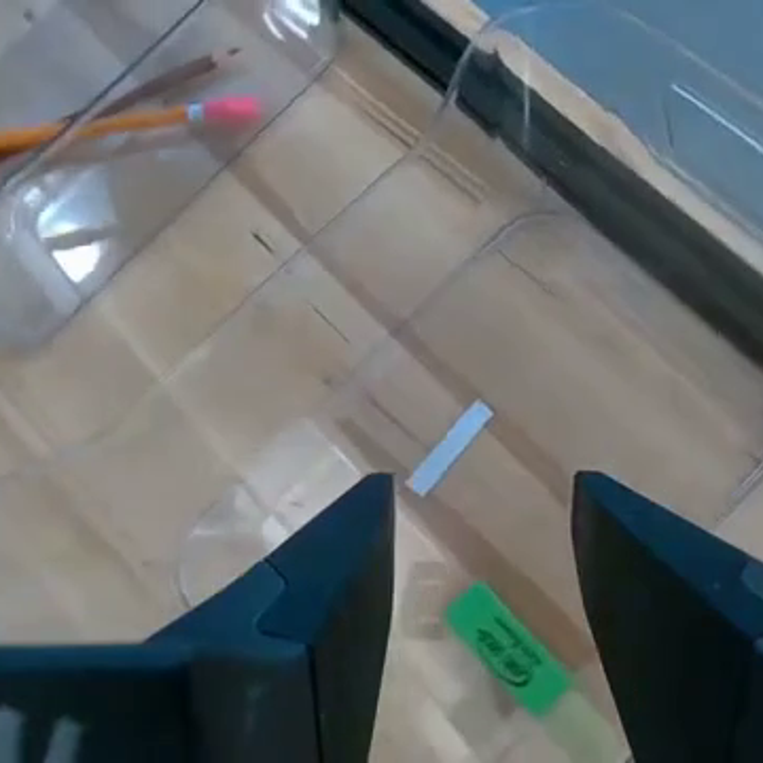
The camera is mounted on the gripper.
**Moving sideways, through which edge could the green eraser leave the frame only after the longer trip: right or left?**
left

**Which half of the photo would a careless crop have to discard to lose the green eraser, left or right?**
right

